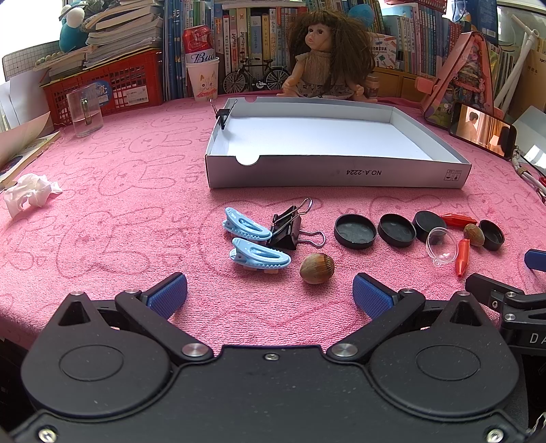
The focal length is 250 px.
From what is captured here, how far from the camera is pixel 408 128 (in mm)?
362

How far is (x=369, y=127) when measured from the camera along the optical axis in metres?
0.38

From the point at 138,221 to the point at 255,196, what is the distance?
10.6cm

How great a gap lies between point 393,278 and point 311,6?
2.141ft

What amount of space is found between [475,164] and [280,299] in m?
0.40

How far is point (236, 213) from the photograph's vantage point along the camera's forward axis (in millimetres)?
187

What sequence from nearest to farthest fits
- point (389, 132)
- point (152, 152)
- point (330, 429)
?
point (330, 429)
point (152, 152)
point (389, 132)

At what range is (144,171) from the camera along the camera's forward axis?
267 mm

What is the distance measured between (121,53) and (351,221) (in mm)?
617

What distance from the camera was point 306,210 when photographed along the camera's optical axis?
214 millimetres

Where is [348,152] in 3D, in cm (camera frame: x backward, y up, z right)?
(-30.0, 7.8, 9.5)

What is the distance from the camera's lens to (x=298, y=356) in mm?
58

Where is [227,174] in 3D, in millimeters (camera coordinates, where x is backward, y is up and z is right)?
(-224, 37, -40)

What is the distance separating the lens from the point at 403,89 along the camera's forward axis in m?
0.56

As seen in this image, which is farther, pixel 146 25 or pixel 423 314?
pixel 146 25

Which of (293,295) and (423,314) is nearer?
(423,314)

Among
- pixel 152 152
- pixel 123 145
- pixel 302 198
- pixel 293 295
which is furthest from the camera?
pixel 123 145

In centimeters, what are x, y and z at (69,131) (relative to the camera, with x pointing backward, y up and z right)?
(-45.6, 20.8, -49.8)

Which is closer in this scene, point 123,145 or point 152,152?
point 152,152

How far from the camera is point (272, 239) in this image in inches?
6.90

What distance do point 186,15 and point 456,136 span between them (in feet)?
2.16

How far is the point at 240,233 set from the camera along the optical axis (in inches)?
7.04

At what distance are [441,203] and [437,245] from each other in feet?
0.25
